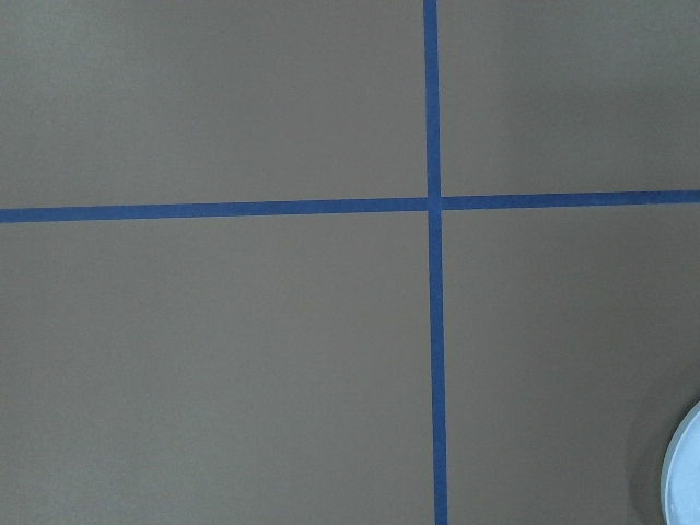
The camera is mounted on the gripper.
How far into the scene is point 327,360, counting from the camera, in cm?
38
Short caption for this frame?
Grey surface with crossing blue lines
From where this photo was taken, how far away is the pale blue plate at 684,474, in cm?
37
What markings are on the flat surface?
Two straight blue lines cross each other, roughly at right angles.
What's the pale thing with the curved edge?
It's a pale blue or white round object, possibly a plate or lid, mostly cut off by the frame.
